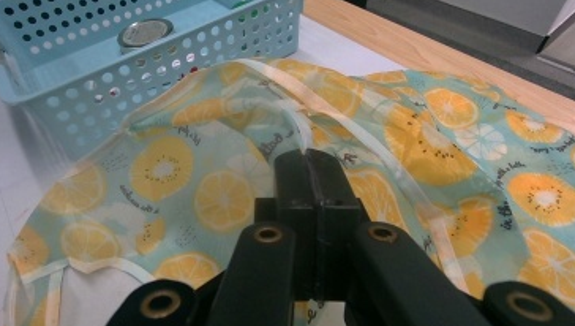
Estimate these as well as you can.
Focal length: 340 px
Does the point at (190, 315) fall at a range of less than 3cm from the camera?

no

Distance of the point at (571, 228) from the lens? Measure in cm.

around 24.7cm

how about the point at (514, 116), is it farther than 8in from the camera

yes

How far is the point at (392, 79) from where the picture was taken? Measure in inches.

around 13.5in

